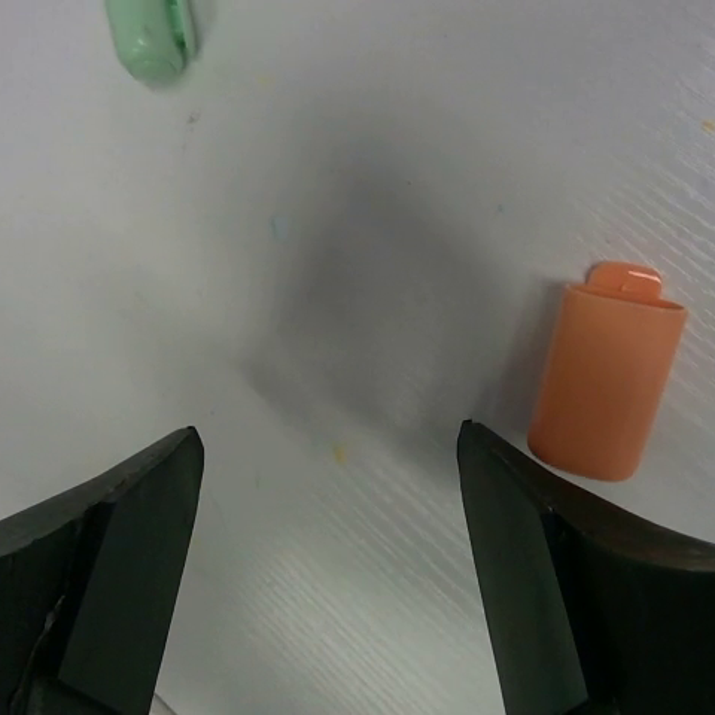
Distance from the claw tips to the orange cap at [617, 335] is estimated at 71 millimeters.
